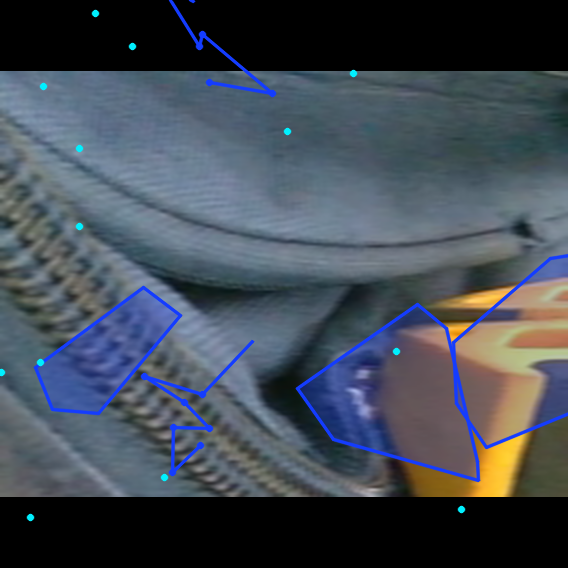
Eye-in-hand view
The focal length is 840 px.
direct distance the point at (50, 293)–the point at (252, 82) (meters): 0.054
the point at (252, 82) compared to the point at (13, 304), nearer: point at (13, 304)
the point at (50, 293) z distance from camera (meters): 0.064
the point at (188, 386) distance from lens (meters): 0.073
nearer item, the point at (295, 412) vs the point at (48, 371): point at (48, 371)
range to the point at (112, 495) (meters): 0.066
